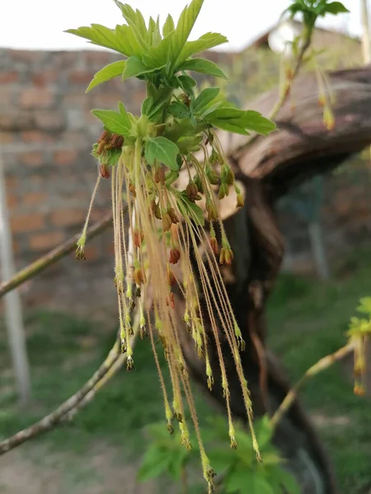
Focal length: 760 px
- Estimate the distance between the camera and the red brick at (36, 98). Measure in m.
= 4.8
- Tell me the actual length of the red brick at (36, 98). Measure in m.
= 0.2
